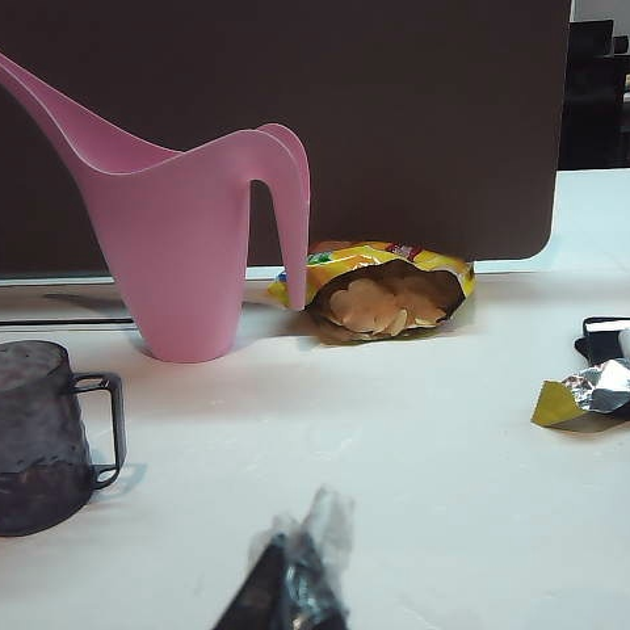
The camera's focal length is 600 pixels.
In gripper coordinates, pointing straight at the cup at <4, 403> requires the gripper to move down.
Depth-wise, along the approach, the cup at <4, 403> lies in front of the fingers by 7.5 inches.
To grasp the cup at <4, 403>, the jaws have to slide left.
